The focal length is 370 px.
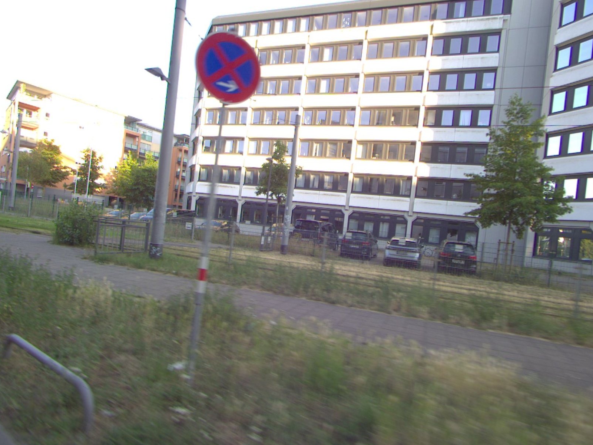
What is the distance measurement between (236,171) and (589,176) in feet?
101

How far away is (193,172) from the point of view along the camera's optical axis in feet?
148

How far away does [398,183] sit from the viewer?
34784mm

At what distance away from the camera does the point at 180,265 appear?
9374mm

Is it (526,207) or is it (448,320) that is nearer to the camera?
(448,320)

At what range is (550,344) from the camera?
5529 millimetres

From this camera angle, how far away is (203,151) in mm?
42727

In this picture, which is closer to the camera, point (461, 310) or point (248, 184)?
point (461, 310)

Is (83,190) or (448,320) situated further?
(83,190)

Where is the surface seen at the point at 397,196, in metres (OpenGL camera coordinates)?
(9.43, 2.33, -34.54)

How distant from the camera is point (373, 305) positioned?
6.96 metres

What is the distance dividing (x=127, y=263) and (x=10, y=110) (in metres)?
64.7

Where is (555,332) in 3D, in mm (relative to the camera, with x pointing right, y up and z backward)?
(4411, -1803, -6236)

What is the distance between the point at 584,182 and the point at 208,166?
113 ft

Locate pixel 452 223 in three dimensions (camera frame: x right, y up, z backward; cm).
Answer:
(1399, -8, -3300)

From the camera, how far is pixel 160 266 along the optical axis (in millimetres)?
8806

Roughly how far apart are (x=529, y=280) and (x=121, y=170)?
60.7m

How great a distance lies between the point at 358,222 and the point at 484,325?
97.6 feet

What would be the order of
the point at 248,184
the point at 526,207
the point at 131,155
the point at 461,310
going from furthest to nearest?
the point at 131,155 > the point at 248,184 > the point at 526,207 > the point at 461,310

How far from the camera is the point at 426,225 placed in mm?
33759

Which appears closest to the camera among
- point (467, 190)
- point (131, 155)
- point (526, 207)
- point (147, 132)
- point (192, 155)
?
point (526, 207)

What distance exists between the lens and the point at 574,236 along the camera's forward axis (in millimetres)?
25651

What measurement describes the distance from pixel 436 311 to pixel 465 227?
93.5ft
